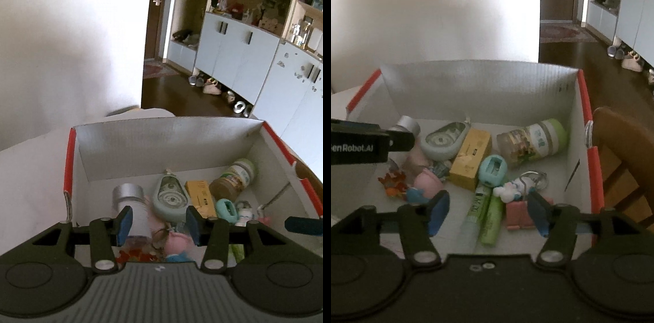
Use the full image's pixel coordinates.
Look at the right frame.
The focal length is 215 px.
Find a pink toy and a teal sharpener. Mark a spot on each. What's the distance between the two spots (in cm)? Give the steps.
Pink toy: pixel (428, 183), depth ≈ 23.5 cm
Teal sharpener: pixel (492, 168), depth ≈ 23.9 cm
Difference in the image plane ≈ 7.6 cm
Depth difference = 23.9 - 23.5 = 0.4 cm
Straight-line distance = sqrt(difference in the image plane^2 + depth difference^2) = sqrt(7.6^2 + 0.4^2) = 7.6 cm
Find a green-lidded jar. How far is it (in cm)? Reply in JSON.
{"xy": [534, 140], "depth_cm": 24.6}
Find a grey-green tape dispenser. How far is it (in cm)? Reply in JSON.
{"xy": [446, 140], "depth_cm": 26.1}
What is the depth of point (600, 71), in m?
1.70
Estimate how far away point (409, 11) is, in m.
0.84
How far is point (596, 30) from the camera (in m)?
2.12
